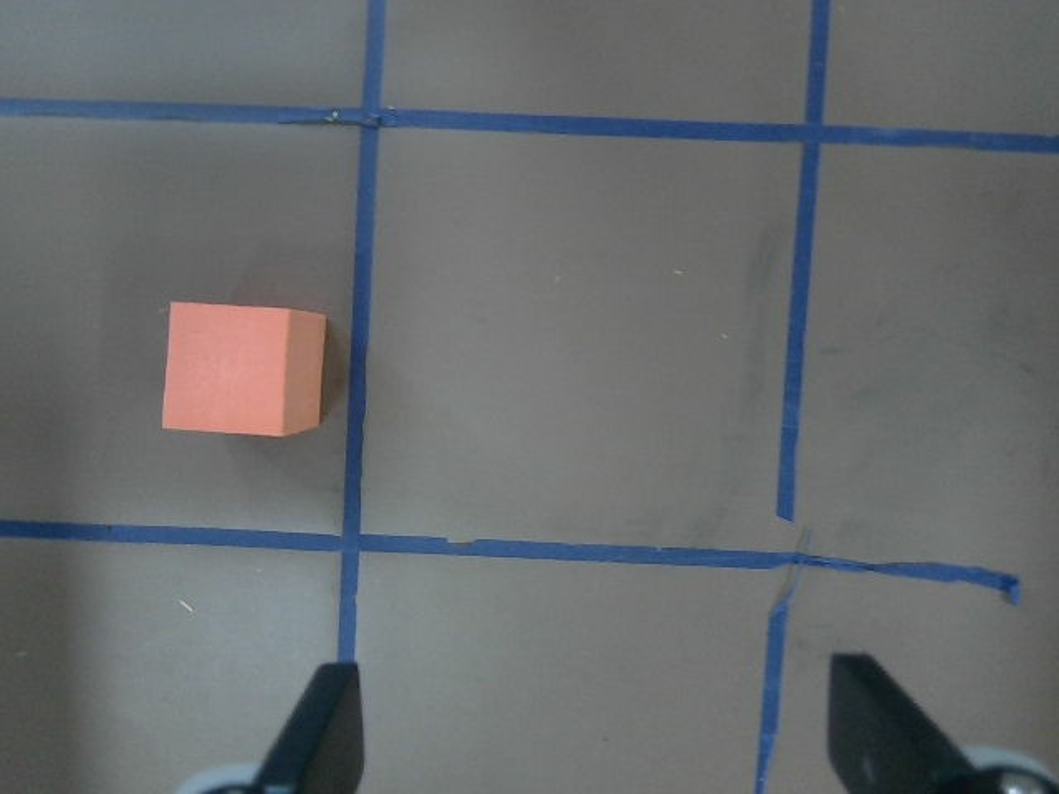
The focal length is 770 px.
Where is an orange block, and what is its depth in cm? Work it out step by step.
Location: (244, 364)
Endpoints: (167, 365), (322, 374)
Size in pixels = √((322 − 167)² + (374 − 365)²) = 155 px
Actual size ≈ 7.9 cm
Depth = focal length × actual size ÷ size in pixels = 770 × 7.9 ÷ 155 = 39.2 cm
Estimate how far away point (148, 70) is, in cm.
42.0
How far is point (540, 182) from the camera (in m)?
0.423
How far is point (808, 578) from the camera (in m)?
0.437
